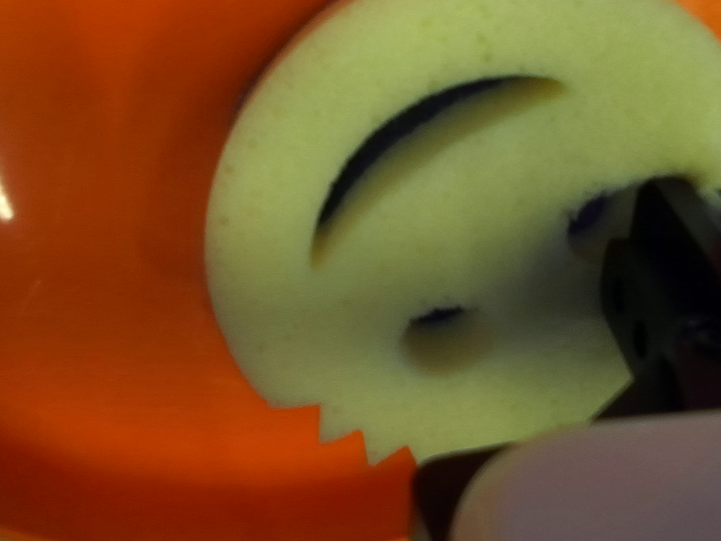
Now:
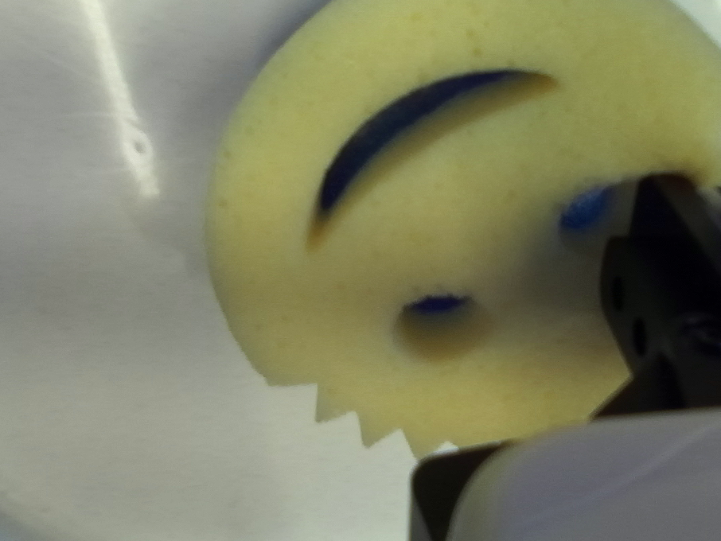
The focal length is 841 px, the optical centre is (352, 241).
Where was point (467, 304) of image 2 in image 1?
moved
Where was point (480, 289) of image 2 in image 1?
moved
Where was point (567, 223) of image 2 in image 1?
moved
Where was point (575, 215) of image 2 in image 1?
moved
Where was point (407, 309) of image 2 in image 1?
moved
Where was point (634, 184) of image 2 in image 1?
moved
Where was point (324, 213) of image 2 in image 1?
moved
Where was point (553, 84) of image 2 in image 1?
moved
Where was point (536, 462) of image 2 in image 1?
on the gripper
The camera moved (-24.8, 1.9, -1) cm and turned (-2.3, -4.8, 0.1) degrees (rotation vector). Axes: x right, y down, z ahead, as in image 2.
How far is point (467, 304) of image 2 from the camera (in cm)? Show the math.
Same point in image 1: it moved, so can't triangulate
Depth by eye ≈ 16.4 cm
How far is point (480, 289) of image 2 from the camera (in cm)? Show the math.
Same point in image 1: it moved, so can't triangulate
Depth by eye ≈ 15.9 cm
